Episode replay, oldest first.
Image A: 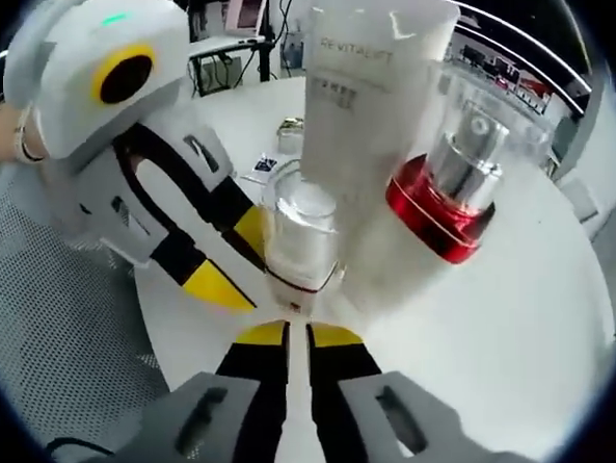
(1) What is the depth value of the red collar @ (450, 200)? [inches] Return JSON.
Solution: {"answer_in": 2.1}
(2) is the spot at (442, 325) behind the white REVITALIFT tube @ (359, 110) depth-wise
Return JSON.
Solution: {"answer": true}
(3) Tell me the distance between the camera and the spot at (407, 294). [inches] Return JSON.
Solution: {"answer_in": 3.1}
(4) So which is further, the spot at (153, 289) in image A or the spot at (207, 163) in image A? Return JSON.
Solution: {"answer": "spot at (153, 289) in image A"}
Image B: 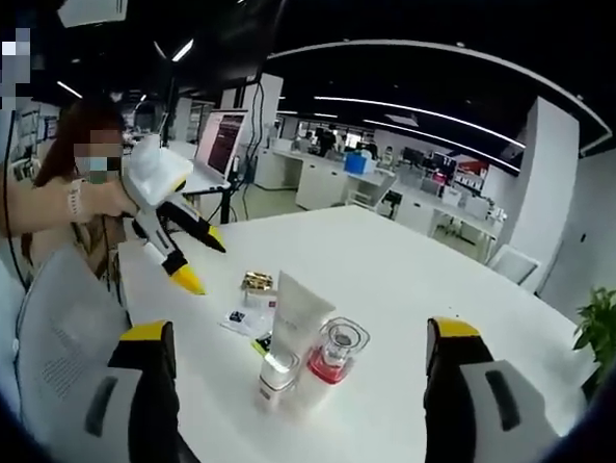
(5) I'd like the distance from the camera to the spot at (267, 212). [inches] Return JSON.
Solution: {"answer_in": 115.7}
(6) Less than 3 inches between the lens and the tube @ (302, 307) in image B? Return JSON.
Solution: {"answer": false}
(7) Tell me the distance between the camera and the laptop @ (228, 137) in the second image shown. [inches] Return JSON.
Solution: {"answer_in": 24.5}
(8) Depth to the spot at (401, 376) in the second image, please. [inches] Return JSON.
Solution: {"answer_in": 11.3}
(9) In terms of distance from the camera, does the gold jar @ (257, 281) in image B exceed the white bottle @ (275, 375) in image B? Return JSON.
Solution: {"answer": true}
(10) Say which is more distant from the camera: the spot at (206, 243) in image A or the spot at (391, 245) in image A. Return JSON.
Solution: {"answer": "spot at (206, 243) in image A"}
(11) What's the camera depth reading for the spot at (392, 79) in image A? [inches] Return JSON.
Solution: {"answer_in": 2.1}
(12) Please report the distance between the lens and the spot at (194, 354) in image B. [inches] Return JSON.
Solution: {"answer_in": 10.2}
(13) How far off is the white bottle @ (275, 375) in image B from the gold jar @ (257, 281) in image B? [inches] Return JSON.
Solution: {"answer_in": 11.8}
